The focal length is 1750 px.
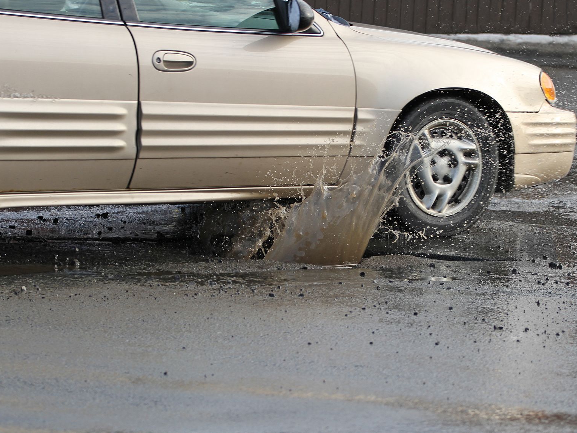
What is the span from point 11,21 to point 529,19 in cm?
1995

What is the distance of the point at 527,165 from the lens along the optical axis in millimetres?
10593

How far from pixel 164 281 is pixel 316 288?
2.41 ft

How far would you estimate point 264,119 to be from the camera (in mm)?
9059

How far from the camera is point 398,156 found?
32.0 ft

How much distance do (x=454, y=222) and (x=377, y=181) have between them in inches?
35.2

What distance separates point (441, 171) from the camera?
1013cm

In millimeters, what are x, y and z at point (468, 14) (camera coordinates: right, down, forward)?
(2791, -3129, 27164)

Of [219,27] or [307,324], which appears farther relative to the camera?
[219,27]

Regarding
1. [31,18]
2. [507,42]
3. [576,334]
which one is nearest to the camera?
[576,334]

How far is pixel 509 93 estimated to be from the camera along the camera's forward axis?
33.7 ft

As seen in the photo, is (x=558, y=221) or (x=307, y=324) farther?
(x=558, y=221)

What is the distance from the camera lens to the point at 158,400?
5457 millimetres

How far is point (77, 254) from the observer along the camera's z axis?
949cm

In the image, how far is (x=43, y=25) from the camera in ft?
27.1

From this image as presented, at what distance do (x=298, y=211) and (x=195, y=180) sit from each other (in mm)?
777

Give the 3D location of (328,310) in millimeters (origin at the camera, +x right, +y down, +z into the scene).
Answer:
(171, 396, 7404)

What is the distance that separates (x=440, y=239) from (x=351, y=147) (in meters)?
1.34

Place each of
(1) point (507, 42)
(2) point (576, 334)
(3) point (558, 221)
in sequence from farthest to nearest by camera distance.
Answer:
(1) point (507, 42), (3) point (558, 221), (2) point (576, 334)

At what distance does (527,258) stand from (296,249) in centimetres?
136

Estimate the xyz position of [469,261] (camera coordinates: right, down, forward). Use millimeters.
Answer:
(986, 247, 9520)

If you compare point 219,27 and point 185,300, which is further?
point 219,27

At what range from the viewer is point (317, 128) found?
9309mm
